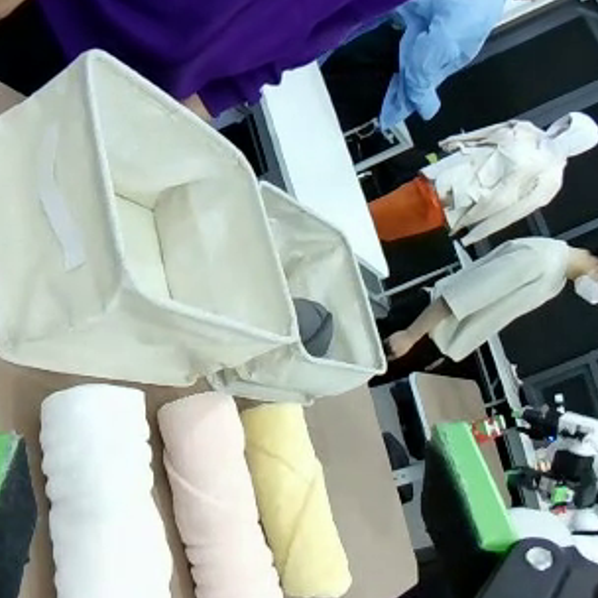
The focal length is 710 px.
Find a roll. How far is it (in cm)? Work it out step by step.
Position in the image: (213, 494)
Endpoints: (176, 523), (254, 504)
Span in the image = √((254 − 176)² + (523 − 504)²) = 80 px
Actual span ≈ 7.2 cm
Depth = focal length × actual span / span in the image = 710 × 7.2 / 80 = 63.9 cm
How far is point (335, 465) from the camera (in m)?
0.981
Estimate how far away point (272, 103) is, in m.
1.547
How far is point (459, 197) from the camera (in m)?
3.081
